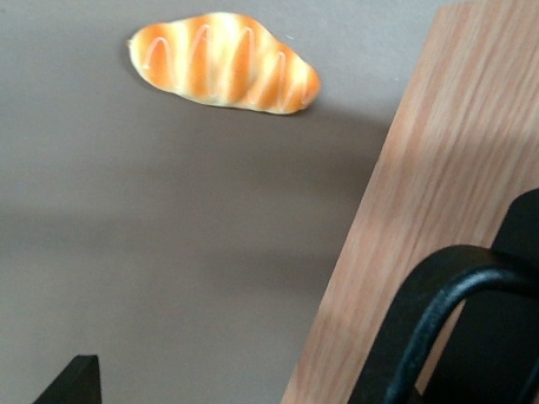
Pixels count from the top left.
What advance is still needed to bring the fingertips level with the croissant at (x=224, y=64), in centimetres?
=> 15.5
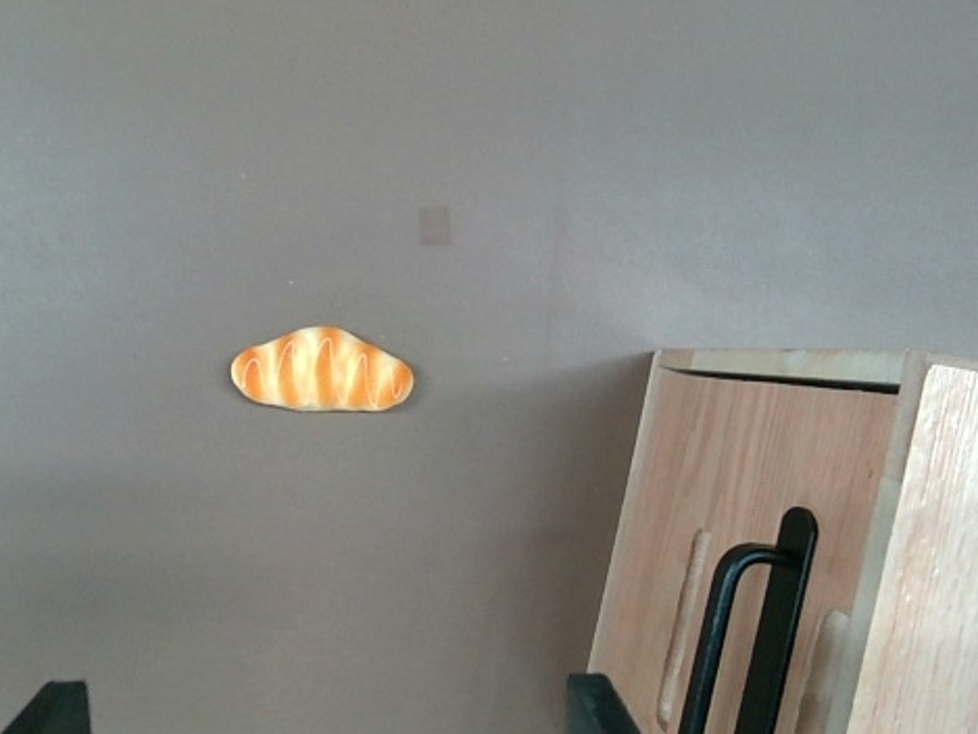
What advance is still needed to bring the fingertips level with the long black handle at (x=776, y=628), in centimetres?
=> 19.6
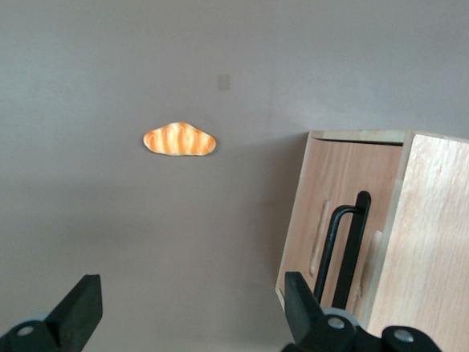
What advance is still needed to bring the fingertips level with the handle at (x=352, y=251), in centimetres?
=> 19.7
